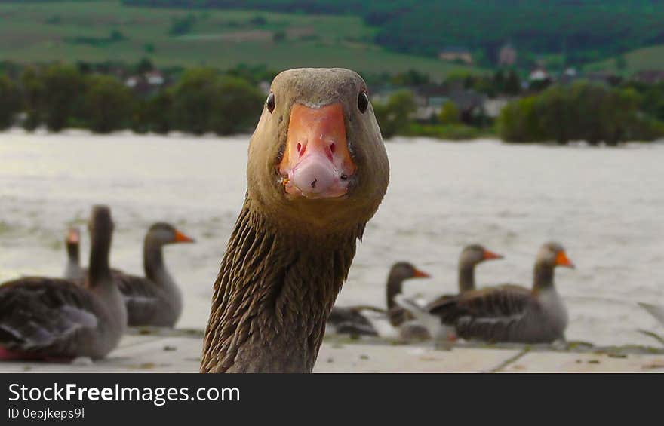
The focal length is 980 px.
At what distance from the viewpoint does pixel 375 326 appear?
10.4 metres

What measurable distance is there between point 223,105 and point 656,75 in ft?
75.4

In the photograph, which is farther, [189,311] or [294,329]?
[189,311]

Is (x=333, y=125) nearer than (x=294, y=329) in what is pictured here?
Yes

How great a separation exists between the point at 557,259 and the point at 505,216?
2232cm

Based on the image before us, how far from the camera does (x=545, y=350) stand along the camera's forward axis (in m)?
8.05

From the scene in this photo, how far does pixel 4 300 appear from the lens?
7223 mm

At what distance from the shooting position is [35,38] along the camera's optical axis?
221ft

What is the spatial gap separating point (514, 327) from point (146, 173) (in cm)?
3965

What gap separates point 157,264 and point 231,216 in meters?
18.6

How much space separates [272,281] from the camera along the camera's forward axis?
2.89 metres

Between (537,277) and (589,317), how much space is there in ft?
15.6

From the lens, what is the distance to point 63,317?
23.7ft

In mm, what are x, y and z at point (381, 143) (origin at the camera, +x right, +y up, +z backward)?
(133, 187, -2631)

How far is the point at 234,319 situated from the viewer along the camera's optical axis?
299 cm

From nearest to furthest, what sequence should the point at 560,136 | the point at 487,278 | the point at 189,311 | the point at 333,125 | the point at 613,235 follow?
the point at 333,125 < the point at 189,311 < the point at 487,278 < the point at 613,235 < the point at 560,136

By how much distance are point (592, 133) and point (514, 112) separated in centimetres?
414

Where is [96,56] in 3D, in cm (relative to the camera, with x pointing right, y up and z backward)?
(-1574, 1051, -6538)

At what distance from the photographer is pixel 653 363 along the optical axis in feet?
24.5

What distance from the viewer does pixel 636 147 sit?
60.1 meters

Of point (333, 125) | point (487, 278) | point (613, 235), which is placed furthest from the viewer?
point (613, 235)

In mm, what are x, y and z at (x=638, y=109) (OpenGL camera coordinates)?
(14986, 5051, -47688)

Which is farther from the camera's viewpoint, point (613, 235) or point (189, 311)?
point (613, 235)
